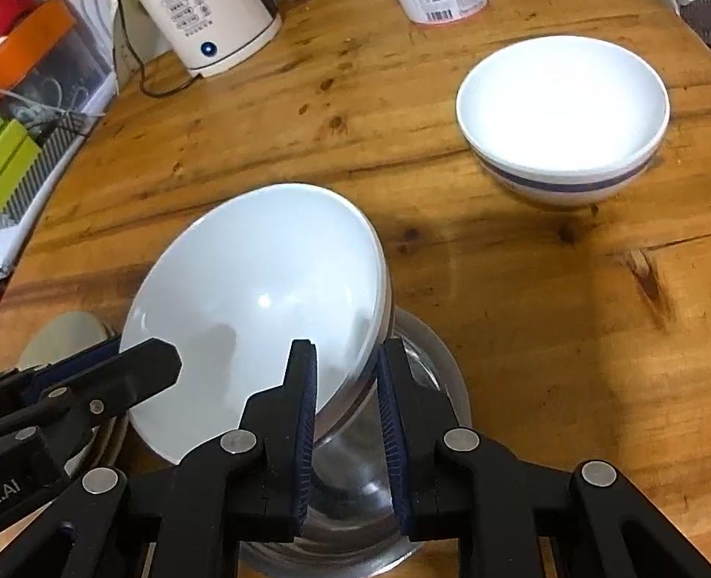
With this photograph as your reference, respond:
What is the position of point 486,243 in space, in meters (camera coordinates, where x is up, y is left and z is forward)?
(0.024, -0.072, 0.239)

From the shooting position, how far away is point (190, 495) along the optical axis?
0.066 meters

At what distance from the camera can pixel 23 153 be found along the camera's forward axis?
56.2 centimetres

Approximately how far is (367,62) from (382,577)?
396 mm

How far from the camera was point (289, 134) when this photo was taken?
1.186ft

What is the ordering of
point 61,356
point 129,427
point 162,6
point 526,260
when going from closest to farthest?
point 526,260 < point 129,427 < point 61,356 < point 162,6

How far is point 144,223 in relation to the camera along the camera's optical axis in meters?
0.379

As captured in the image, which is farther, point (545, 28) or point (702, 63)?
point (545, 28)

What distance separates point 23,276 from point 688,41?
72.5 cm

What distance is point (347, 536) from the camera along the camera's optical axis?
0.581 ft

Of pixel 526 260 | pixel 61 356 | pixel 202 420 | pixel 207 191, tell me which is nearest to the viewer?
pixel 202 420

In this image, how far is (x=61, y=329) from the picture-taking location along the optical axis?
0.301 meters

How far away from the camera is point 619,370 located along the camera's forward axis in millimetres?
178

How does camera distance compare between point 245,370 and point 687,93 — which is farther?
point 687,93

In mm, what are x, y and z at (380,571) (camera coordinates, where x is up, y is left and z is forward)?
(-103, -10, 141)

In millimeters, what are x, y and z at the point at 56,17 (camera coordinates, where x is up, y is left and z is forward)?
(479, 548, 574)

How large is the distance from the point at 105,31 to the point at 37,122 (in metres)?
0.241

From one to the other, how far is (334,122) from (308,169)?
0.051 meters

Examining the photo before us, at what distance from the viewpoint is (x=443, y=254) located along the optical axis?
0.247 meters

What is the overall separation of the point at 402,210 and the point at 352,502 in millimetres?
171

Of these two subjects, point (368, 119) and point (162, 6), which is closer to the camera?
point (368, 119)

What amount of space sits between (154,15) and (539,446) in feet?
1.881

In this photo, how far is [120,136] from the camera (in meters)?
0.519
